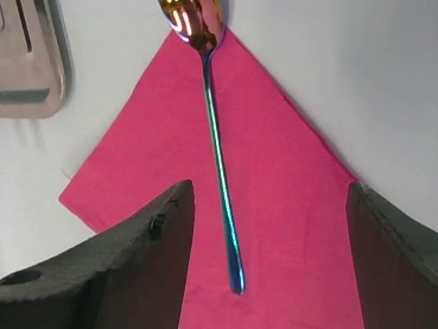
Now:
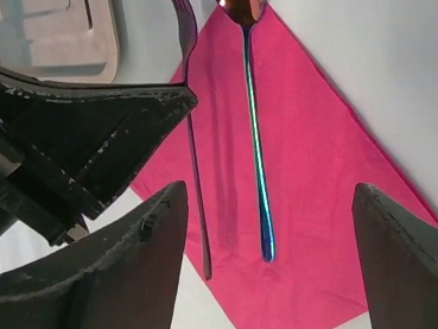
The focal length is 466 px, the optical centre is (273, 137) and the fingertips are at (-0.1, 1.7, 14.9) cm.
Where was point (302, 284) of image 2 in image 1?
[275, 316]
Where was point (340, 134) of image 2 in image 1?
[310, 164]
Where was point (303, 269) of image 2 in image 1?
[275, 300]
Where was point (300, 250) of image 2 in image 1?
[272, 281]
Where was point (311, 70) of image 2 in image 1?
[277, 97]
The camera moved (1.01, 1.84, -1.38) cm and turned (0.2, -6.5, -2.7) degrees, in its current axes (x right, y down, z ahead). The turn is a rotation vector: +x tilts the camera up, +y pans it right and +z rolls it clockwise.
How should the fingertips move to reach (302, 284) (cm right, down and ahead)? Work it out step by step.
In image 1: (275, 316)
Lens distortion: small
Without the rotation = (275, 316) rotated by (-0.2, 6.5, 2.7) degrees = (320, 320)
Disparity in y = 320 − 284 = 36 px
Pixels from centre = 320 − 137 = 183 px
Depth = (focal length × move down − pixels from centre × move ahead) ÷ disparity = (466 × 1.84 − 183 × (-1.38)) ÷ 36 = (857.44 − (-252.54)) ÷ 36 = 1109.98 ÷ 36 = 30.8 cm
Right of the camera = (x − centre x) × depth ÷ focal length = (302 − 273) × 30.8 ÷ 466 = 1.9 cm
Down from the camera = (y − centre y) × depth ÷ focal length = (284 − 137) × 30.8 ÷ 466 = 9.7 cm
From the fingertips = (right, down, depth) − fingertips = (1.9, 9.7, 30.8) − (-0.1, 1.7, 14.9) = (2.0, 8.0, 15.9) cm
Between the fingers? no
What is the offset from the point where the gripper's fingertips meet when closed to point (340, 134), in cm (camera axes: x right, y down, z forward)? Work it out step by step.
In image 1: (310, 164)
Lens distortion: small
Without the rotation = (310, 164) rotated by (-0.2, 6.5, 2.7) degrees = (363, 169)
Disparity in y = 169 − 134 = 35 px
Pixels from centre = 169 − 137 = 32 px
Depth = (focal length × move down − pixels from centre × move ahead) ÷ disparity = (466 × 1.84 − 32 × (-1.38)) ÷ 35 = (857.44 − (-44.16)) ÷ 35 = 901.6 ÷ 35 = 25.8 cm
Right of the camera = (x − centre x) × depth ÷ focal length = (340 − 273) × 25.8 ÷ 466 = 3.7 cm
Down from the camera = (y − centre y) × depth ÷ focal length = (134 − 137) × 25.8 ÷ 466 = -0.2 cm
From the fingertips = (right, down, depth) − fingertips = (3.7, -0.2, 25.8) − (-0.1, 1.7, 14.9) = (3.8, -1.9, 10.9) cm
Between the fingers? no
